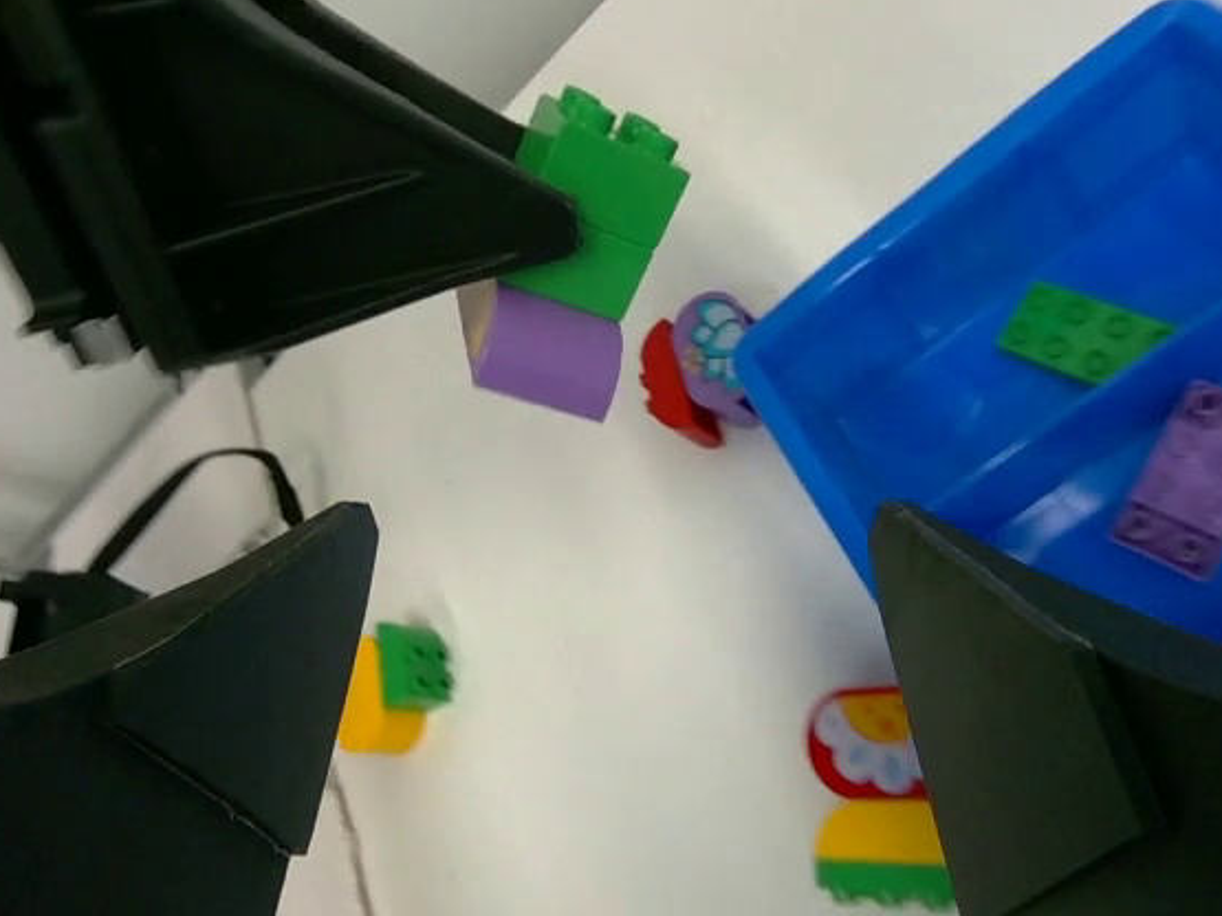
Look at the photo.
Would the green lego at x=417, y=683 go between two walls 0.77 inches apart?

No.

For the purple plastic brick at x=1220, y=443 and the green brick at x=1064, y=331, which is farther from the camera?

The green brick.

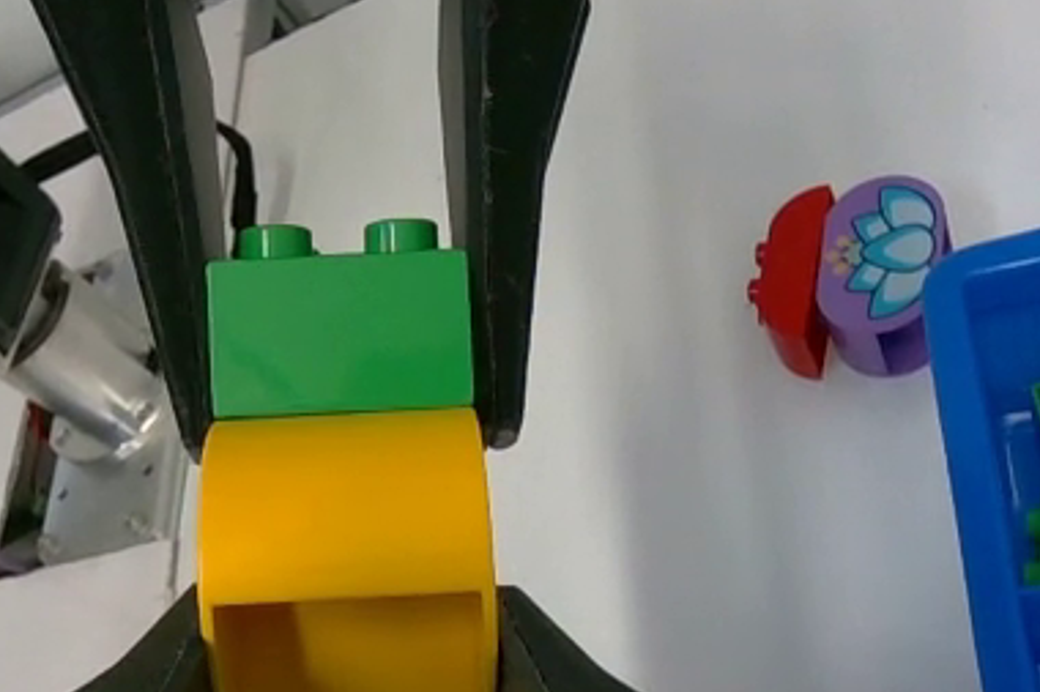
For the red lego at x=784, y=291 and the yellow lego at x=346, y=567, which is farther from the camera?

The red lego.

